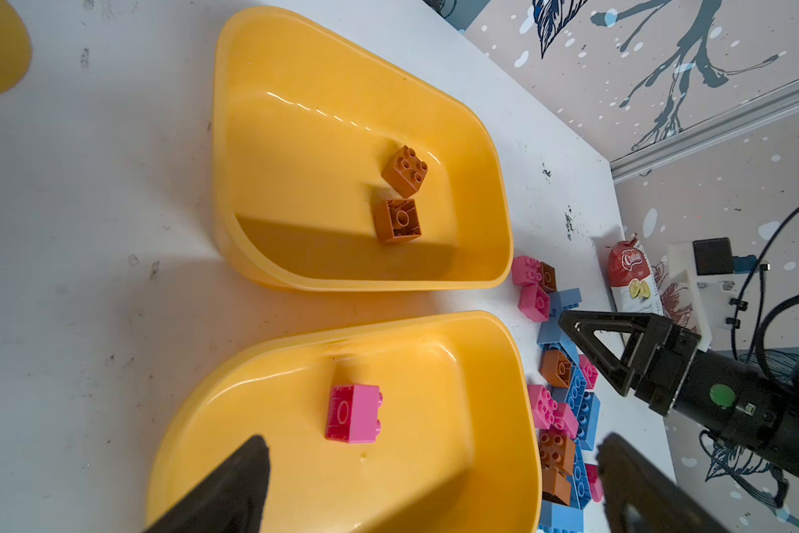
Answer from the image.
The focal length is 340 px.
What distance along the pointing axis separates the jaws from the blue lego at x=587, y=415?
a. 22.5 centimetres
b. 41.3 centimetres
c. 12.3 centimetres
a.
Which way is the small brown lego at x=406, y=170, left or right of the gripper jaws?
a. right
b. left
b.
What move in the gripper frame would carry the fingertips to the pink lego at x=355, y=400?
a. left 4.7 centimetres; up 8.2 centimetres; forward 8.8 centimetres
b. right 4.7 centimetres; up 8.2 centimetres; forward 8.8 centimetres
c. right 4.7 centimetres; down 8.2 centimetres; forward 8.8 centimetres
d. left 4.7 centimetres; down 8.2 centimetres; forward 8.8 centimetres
d.
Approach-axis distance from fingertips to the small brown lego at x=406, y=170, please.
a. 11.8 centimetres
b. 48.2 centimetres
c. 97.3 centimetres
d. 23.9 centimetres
d.
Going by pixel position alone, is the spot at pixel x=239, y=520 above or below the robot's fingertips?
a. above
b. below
b.
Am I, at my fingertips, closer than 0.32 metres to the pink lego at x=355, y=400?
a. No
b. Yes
b.
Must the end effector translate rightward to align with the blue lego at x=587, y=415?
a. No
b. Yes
b.
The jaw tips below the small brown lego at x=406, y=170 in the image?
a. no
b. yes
b.
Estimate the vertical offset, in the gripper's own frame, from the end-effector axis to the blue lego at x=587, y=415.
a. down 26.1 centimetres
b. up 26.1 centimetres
a.
